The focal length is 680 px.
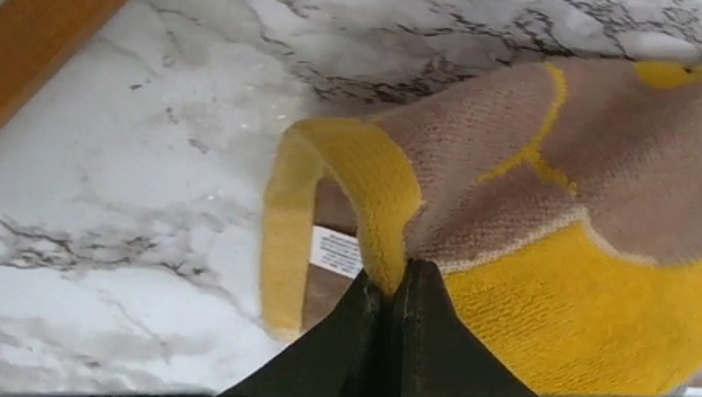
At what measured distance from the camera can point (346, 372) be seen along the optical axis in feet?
0.28

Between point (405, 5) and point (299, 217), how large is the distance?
0.241 ft

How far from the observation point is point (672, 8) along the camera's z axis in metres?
0.20

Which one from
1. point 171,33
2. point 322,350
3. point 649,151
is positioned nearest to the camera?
point 322,350

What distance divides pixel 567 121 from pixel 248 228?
0.372ft

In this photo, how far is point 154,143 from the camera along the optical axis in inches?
9.02

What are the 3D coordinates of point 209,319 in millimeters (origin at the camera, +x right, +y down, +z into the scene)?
(-51, 44, 258)

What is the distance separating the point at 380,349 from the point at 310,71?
0.423ft

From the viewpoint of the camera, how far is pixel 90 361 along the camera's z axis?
27.1 centimetres

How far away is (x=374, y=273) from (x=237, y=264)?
4.87 inches

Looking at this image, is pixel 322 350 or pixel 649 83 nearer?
pixel 322 350

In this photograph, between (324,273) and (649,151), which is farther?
(324,273)

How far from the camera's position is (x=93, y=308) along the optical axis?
0.26 m

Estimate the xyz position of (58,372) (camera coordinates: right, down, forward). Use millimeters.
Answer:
(-110, 67, 274)

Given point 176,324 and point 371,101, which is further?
point 176,324

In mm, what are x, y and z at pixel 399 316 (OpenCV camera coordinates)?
(8, 19, 109)

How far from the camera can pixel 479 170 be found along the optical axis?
0.18 m

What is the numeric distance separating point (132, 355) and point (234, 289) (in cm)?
5.1

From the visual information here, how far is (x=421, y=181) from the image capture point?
0.538 ft

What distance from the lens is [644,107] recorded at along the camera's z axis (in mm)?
195

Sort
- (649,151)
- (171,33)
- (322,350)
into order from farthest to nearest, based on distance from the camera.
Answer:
1. (171,33)
2. (649,151)
3. (322,350)

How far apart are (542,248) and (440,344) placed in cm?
11.4

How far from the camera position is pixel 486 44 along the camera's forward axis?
205mm
